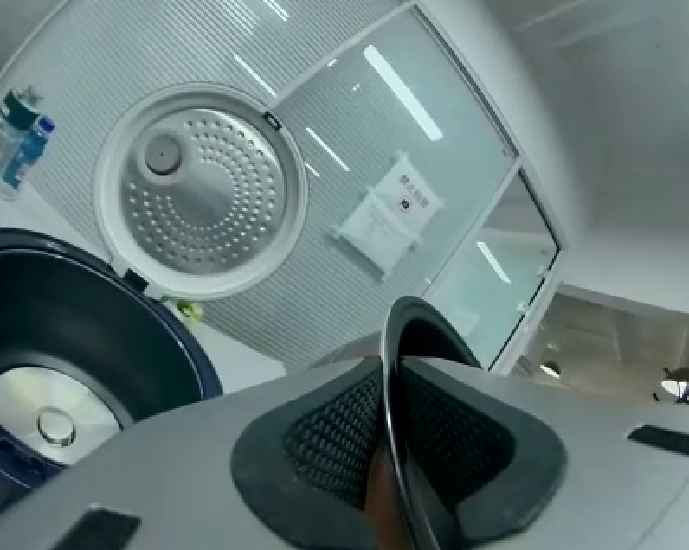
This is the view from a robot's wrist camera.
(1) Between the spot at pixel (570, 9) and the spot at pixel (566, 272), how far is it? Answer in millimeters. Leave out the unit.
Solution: 1982
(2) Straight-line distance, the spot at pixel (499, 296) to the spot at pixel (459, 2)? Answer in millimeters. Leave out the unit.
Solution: 1988
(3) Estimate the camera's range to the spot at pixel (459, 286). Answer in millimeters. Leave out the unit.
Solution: 1528
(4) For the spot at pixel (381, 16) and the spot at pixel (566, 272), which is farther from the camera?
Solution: spot at pixel (566, 272)
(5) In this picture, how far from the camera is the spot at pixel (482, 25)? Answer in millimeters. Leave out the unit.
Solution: 1012
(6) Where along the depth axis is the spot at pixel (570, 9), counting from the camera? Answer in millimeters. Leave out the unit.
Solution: 730
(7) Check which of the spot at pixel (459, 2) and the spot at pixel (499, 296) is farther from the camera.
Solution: spot at pixel (499, 296)
